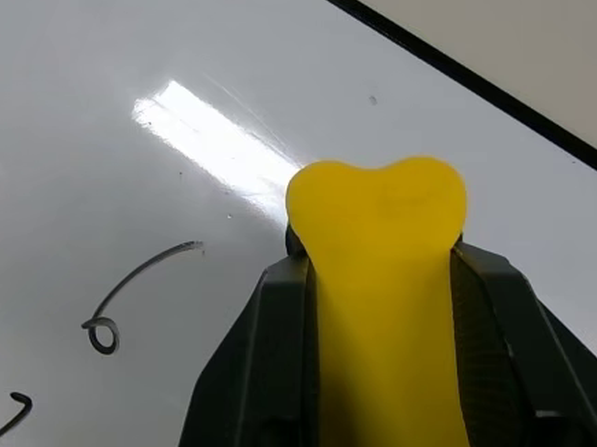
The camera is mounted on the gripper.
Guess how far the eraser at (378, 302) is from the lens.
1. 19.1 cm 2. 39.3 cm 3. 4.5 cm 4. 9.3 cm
4

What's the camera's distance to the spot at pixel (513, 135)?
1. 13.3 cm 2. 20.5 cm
1

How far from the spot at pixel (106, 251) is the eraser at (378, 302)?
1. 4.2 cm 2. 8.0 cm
2

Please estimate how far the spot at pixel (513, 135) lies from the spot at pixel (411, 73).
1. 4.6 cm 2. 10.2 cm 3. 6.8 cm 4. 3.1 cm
4

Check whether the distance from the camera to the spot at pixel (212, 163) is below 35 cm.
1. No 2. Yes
2

